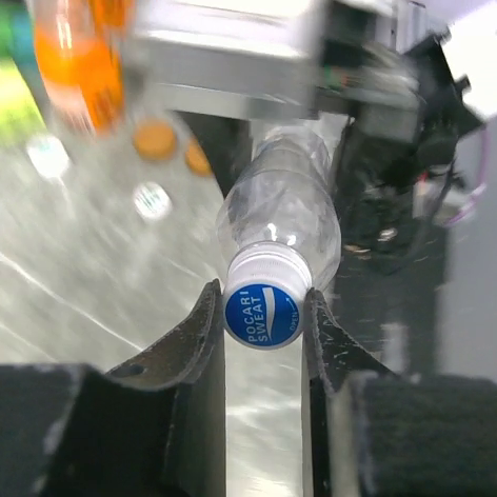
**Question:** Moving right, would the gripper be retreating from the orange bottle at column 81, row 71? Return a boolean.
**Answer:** true

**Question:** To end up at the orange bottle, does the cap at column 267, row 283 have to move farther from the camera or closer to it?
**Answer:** farther

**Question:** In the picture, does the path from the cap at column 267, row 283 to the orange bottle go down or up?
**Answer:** up

